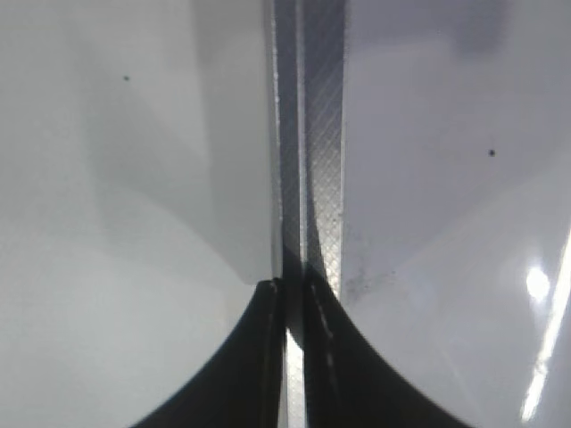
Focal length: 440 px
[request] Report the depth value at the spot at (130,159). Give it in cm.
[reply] 13.2
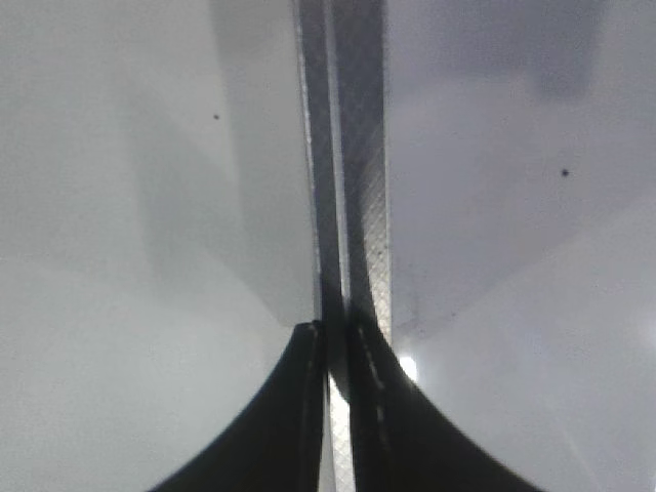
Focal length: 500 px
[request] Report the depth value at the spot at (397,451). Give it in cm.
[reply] 7.0
